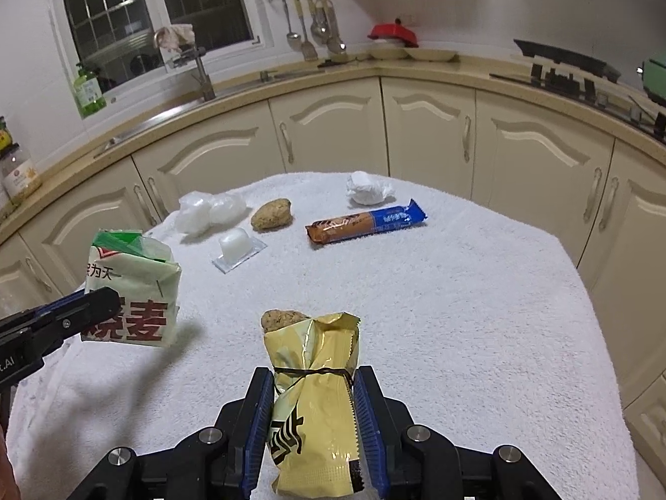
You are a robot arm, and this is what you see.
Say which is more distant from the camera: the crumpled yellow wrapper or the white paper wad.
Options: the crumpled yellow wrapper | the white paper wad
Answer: the white paper wad
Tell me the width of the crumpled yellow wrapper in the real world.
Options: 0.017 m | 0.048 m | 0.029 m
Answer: 0.029 m
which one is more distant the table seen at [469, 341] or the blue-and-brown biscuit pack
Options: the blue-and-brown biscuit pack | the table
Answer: the blue-and-brown biscuit pack
